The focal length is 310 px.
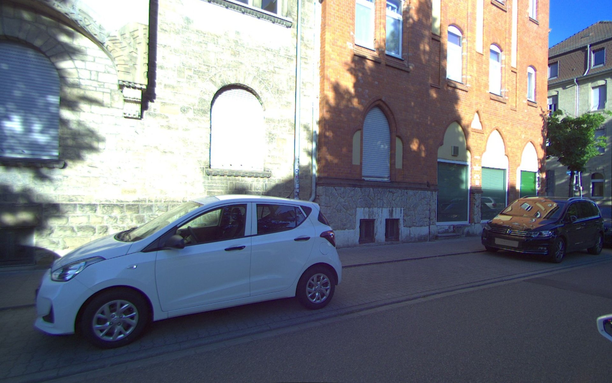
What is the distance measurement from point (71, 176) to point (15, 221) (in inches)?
43.9

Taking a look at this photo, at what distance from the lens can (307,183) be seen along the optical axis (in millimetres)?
8567

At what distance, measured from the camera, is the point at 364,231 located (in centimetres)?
946

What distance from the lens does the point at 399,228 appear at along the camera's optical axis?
9939 mm

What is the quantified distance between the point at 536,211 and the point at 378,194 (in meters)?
5.16

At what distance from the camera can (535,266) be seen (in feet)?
23.2

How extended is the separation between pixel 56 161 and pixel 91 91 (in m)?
1.46

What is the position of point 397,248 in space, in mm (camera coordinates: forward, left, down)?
(8437, -2407, 1416)

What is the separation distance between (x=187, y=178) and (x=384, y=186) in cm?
563

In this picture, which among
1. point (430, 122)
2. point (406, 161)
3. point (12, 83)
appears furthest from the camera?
point (430, 122)

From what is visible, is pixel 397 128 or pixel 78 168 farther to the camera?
pixel 397 128

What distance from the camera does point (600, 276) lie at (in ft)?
20.8

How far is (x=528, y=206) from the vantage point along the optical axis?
10122mm

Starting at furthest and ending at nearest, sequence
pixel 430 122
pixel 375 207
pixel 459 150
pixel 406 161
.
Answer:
pixel 459 150, pixel 430 122, pixel 406 161, pixel 375 207

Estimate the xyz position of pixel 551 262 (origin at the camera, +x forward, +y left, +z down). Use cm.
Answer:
(753, -584, 159)

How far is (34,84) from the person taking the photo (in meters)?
5.78

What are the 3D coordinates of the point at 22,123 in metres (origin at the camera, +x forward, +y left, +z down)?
(5.72, 5.21, -1.22)

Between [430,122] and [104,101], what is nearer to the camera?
[104,101]

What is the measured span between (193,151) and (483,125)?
11.4 metres

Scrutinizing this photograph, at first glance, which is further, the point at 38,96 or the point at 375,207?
the point at 375,207

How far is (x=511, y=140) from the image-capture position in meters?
13.9

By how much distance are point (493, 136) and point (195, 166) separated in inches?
481

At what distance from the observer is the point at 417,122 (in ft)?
34.1
